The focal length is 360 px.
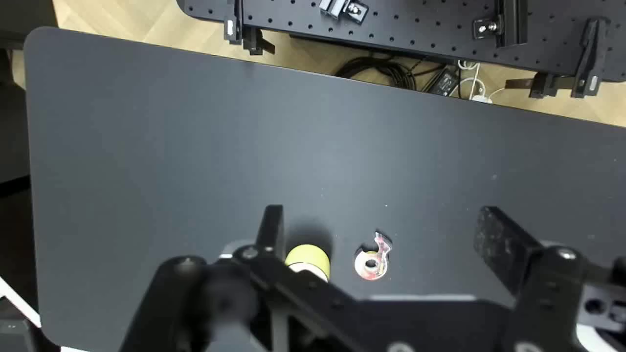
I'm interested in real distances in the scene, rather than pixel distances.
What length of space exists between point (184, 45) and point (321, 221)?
1.13 metres

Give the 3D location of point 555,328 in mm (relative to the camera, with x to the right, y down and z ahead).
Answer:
(51, 32, 76)

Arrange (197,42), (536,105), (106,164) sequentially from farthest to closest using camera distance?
(197,42) → (536,105) → (106,164)

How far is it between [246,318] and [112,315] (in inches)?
32.76

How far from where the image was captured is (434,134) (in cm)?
62.0

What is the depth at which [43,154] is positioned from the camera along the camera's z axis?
2.280ft

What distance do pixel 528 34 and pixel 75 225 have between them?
885 millimetres

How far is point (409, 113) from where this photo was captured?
0.61 meters

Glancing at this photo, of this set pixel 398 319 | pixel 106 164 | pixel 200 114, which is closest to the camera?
pixel 398 319

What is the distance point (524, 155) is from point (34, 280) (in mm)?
1545

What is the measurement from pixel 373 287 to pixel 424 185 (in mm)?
229

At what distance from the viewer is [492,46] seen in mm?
535

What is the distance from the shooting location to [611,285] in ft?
0.36

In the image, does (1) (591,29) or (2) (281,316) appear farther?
(1) (591,29)

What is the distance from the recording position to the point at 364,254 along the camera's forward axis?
0.68 meters

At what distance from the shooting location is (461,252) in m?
0.68

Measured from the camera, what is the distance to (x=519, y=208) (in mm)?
644

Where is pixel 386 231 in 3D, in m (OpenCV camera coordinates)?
(0.135, 0.102, 0.677)

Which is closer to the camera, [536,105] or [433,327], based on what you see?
[433,327]

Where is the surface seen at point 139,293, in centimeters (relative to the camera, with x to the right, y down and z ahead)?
(-37.4, 24.7, 76.5)

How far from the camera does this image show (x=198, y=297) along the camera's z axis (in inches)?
3.88

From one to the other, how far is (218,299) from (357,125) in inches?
21.34

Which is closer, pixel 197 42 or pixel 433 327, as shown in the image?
pixel 433 327
